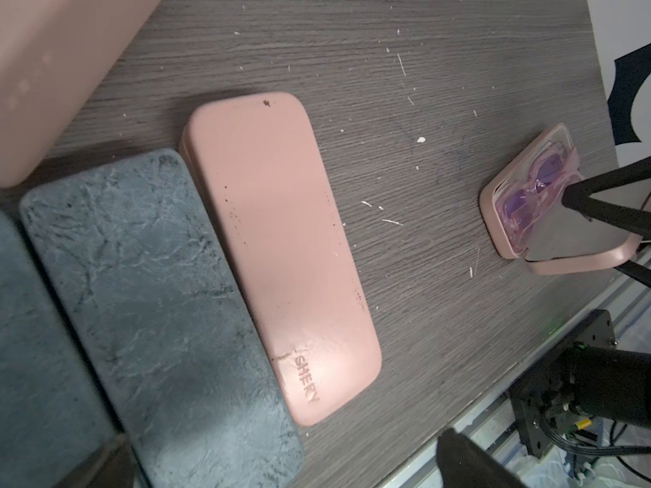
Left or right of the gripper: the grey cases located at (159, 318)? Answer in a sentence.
The grey cases are positioned to the gripper's left.
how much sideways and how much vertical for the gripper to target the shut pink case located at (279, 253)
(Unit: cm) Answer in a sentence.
The end effector points straight at the shut pink case after shifting 0.0 centimetres right and 2.3 centimetres up.
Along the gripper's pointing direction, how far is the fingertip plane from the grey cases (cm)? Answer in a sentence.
Projected onto the approach axis, the distance from the fingertips to the grey cases comes to 4.8 centimetres.
